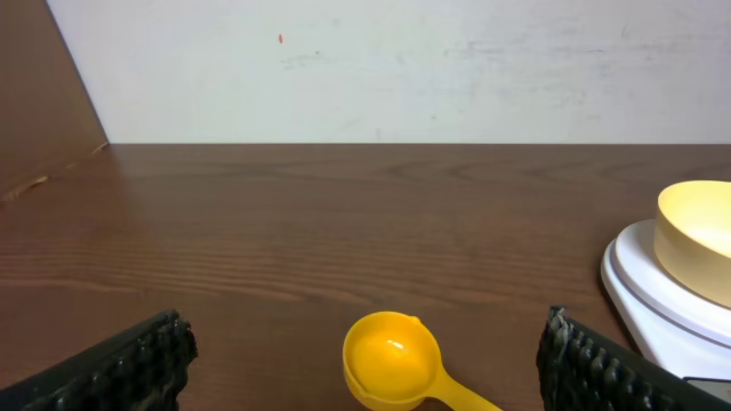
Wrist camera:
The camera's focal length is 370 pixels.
Input: Could the gripper sweep through the whole left half of the photo and hit the scale near (679,324)? Return JSON.
Output: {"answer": "no"}
Input: After mirroring the image left-to-right, is the scale near (679,324) on the left or right side? Return JSON.
Output: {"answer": "left"}
